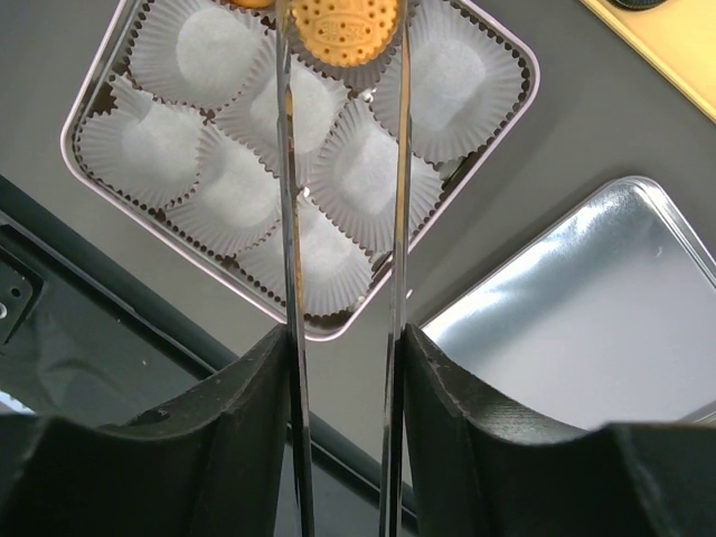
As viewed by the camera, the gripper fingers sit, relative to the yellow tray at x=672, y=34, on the left.
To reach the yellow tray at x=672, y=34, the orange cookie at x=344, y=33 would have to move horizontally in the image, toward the right.
